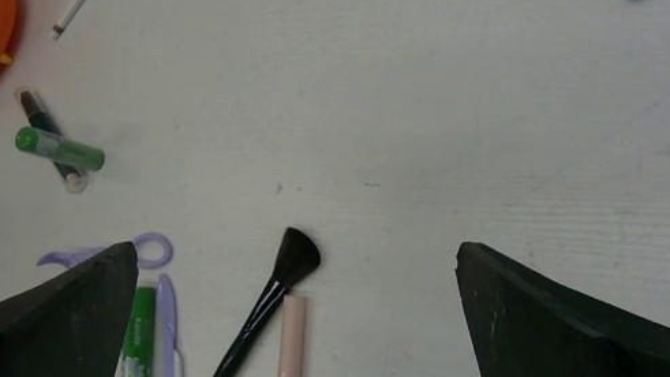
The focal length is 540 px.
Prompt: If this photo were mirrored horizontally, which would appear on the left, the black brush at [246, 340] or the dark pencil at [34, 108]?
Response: the black brush

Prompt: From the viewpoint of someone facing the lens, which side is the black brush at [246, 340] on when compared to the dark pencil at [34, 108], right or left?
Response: left

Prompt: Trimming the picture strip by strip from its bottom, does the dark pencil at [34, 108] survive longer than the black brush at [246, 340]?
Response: yes

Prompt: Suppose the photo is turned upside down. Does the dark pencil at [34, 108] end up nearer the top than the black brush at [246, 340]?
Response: no

